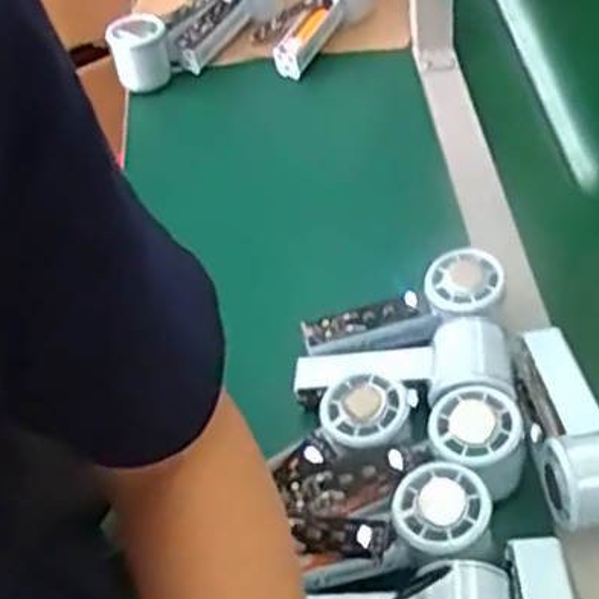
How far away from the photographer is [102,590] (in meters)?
0.495

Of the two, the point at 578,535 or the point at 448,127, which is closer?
the point at 578,535

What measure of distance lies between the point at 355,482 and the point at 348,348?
117 mm

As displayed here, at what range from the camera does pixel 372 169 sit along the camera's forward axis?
2.669ft

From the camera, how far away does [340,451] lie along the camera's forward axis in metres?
0.589

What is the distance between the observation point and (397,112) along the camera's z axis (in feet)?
2.816

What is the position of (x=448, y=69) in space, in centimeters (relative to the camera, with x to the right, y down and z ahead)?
(14.5, -22.3, 88.0)

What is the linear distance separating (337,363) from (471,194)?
27.5 cm

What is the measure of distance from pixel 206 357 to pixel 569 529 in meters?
0.308

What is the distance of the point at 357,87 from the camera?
35.03 inches

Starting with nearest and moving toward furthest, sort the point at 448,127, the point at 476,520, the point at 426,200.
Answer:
the point at 476,520 → the point at 426,200 → the point at 448,127

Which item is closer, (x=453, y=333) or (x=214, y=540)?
(x=214, y=540)

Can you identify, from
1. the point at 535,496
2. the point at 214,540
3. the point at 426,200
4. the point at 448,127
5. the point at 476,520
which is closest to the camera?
the point at 214,540

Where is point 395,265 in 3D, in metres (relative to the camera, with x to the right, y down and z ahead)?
(0.072, -0.025, 0.686)

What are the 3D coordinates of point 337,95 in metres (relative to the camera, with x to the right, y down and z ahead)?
(0.037, -0.199, 0.891)

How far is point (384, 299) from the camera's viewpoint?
0.665 m

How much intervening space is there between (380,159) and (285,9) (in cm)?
22.2

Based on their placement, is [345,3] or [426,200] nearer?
[426,200]

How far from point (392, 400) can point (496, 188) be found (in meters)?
0.310

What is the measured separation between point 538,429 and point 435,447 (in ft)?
0.247

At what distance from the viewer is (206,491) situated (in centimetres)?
35.5

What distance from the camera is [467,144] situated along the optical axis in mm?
865

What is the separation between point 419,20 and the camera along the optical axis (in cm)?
89.2
